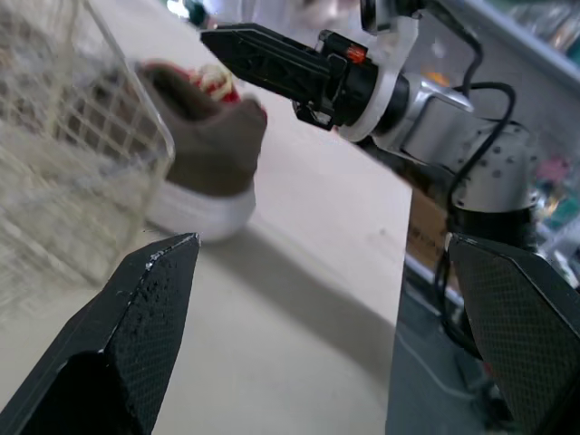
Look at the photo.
Q1. If I'm looking through this camera, how far away is the spot at (285, 250), in millimeters?
A1. Roughly 298 millimeters.

Q2. I'm wondering how far the spot at (550, 401) is from the spot at (560, 322). Answer in millimeters.
A2. Around 15 millimeters.

Q3. Depth-wise, how much farther is the spot at (523, 227) than the spot at (560, 322), in millimeters?
A3. 201 millimeters farther.

Q4. Depth reading at the spot at (550, 401), in millimeters?
A4. Around 62 millimeters.

Q5. I want to know how far the spot at (392, 241) is from the camera. Answer in millimeters.
A5. Depth: 439 millimeters.

Q6. From this vantage point, how far off is the spot at (358, 372), in millimeters?
A6. 248 millimeters or so.

Q7. From this vantage point, how far off is the spot at (333, 374), in millimeters?
A7. It's about 234 millimeters away.

